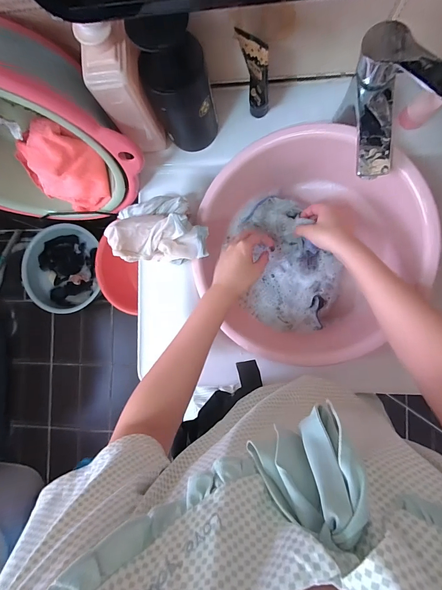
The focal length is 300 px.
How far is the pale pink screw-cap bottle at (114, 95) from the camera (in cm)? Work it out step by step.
Edge pixels: (102, 22), (144, 153)
Physical span ~ 18.4 cm
Span in pixels = sqrt((144 - 102)**2 + (153 - 22)**2) = 138 px
Distance = focal length * physical span / span in pixels = 300 * 18.4 / 138 = 40.0 cm
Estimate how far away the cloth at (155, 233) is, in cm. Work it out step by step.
Edge pixels: (104, 231), (207, 231)
Physical span ~ 16.6 cm
Span in pixels = 207 - 104 = 103 px
Distance = focal length * physical span / span in pixels = 300 * 16.6 / 103 = 48.3 cm
